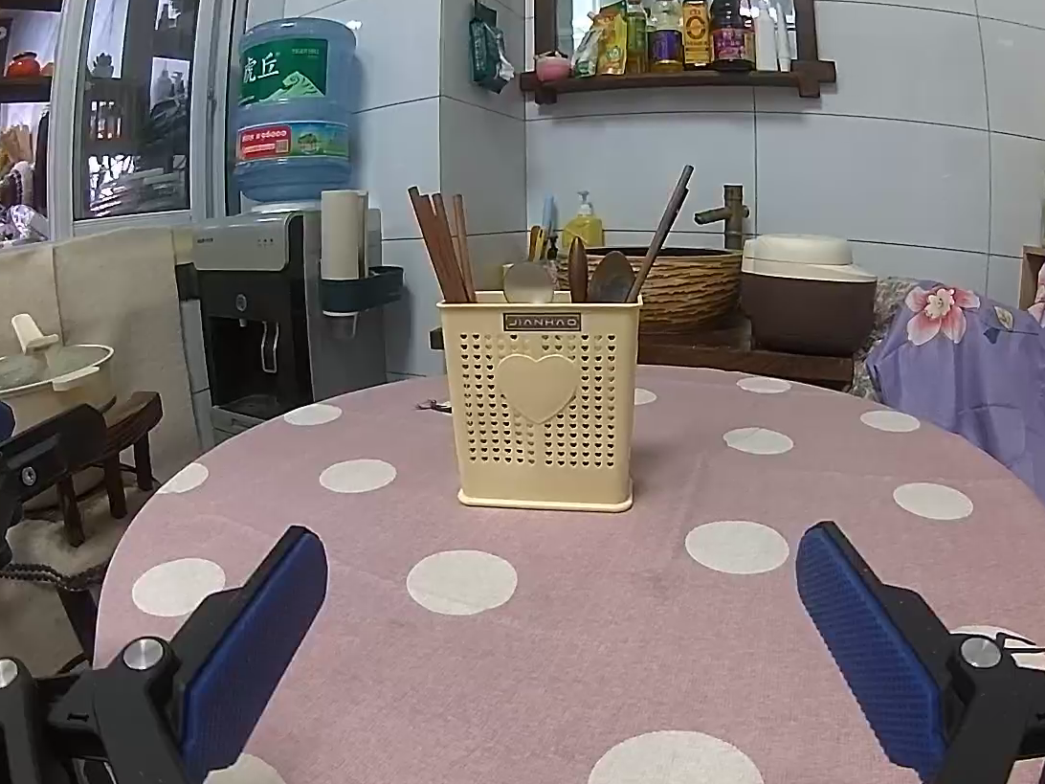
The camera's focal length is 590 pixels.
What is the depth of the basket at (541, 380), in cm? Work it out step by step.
True size ≈ 13.1 cm
Edges: (450, 397), (633, 404)
Apparent size = √((633 − 450)² + (404 − 397)²) = 183 px
Distance from the camera = focal length × true size / apparent size = 590 × 13.1 / 183 = 42.2 cm
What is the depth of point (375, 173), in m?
1.19
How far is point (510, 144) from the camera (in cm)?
139.7
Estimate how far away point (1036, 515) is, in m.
0.35
